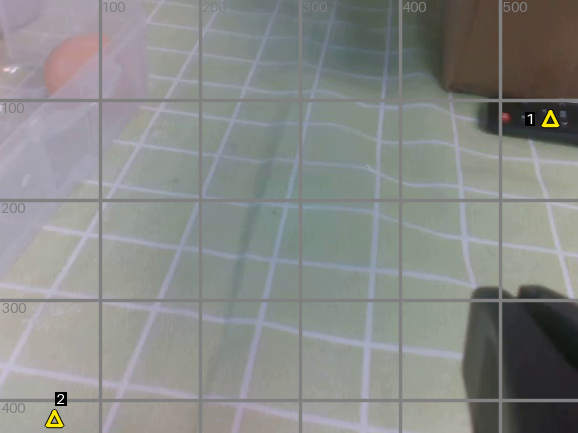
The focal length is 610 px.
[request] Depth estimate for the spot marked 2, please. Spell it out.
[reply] Twenty-three centimetres
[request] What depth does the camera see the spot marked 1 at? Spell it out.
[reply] Thirty-nine centimetres
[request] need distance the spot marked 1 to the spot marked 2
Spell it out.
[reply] Thirty-three centimetres
